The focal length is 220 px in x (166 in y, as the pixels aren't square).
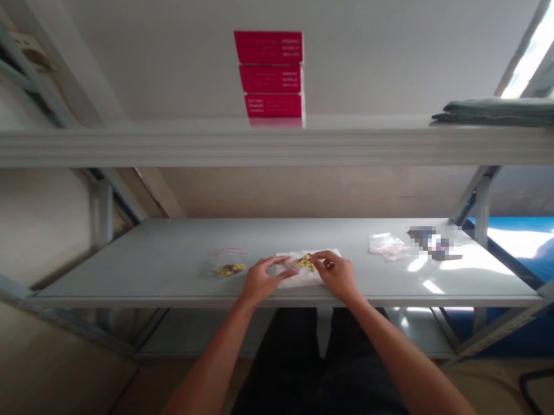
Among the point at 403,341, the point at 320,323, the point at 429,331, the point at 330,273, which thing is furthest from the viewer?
the point at 429,331

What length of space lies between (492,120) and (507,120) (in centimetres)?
1.3

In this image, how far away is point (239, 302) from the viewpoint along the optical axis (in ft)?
1.370

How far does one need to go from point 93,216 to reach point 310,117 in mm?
836

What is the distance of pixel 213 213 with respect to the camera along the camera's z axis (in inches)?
45.31

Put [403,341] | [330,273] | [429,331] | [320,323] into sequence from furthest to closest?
[429,331]
[320,323]
[330,273]
[403,341]

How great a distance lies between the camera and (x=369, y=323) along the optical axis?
0.341 m

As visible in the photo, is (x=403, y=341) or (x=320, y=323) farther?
(x=320, y=323)

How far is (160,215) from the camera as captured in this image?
1.051 meters

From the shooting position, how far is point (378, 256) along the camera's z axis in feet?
1.760

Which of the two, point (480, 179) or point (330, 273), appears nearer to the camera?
point (330, 273)

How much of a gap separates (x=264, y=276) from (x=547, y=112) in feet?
1.663

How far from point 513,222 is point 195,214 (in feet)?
4.286

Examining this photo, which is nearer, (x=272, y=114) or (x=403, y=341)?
(x=403, y=341)

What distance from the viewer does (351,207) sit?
3.443 ft

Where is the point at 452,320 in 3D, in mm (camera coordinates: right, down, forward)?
(671, 583, 702)

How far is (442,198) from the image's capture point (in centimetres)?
94.7

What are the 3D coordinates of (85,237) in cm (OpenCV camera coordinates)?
(-57.6, 12.7, 78.5)

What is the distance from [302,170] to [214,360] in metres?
0.822

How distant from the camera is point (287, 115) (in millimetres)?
439

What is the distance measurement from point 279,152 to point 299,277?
0.645 meters

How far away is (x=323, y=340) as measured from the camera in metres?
0.514

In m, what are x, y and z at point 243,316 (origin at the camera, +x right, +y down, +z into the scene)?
(-0.058, 0.259, 0.392)
